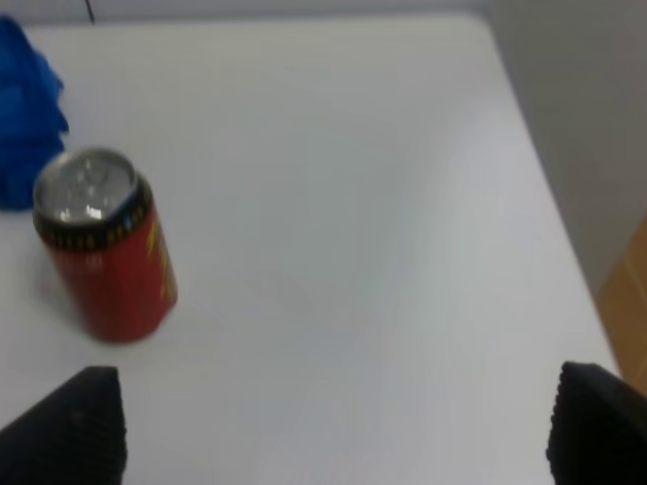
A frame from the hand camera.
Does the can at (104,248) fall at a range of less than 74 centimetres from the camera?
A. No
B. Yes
B

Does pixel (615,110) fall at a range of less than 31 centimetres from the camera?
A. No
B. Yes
A

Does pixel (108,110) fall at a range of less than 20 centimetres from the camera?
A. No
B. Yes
A

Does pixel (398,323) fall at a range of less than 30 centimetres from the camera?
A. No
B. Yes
A

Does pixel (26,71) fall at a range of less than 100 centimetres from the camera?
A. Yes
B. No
A

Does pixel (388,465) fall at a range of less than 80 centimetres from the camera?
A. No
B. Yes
B

